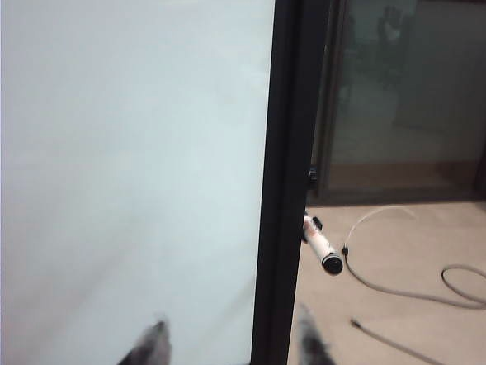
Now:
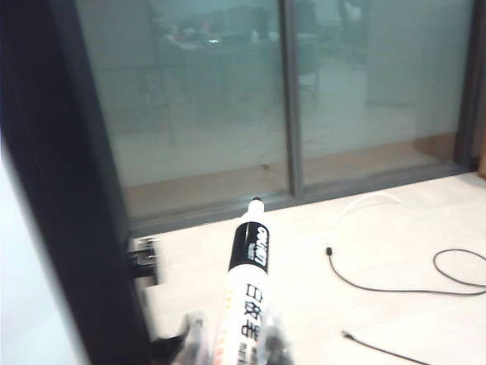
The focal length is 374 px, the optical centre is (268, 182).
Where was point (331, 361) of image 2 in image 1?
[338, 342]
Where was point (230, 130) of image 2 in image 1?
hidden
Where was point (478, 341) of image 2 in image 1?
[473, 347]
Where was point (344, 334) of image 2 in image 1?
[352, 322]
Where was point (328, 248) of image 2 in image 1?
[345, 249]
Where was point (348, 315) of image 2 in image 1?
[357, 307]
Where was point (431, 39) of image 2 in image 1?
[467, 70]
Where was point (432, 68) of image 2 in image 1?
[464, 98]
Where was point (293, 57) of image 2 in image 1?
[337, 70]
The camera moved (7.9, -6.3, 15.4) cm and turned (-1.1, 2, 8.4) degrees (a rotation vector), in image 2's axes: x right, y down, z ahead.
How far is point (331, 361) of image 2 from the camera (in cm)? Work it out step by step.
In image 1: (338, 342)
Lens distortion: small
Corrected for the turn = (338, 342) rotated by (1.1, -2, -8.4) degrees = (346, 322)
Disparity in y = 322 - 361 = -39 px
Pixels from centre = 322 - 182 = 140 px
Depth = (focal length × move down - pixels from centre × move ahead) / disparity = (374 × (-6.3) - 140 × 15.4) / (-39) = (-2356.2 - 2156) / (-39) = -4512.2 / (-39) = 115.7 cm
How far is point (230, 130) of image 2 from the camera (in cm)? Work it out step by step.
In image 1: hidden, so can't triangulate
Depth ≈ 183.1 cm
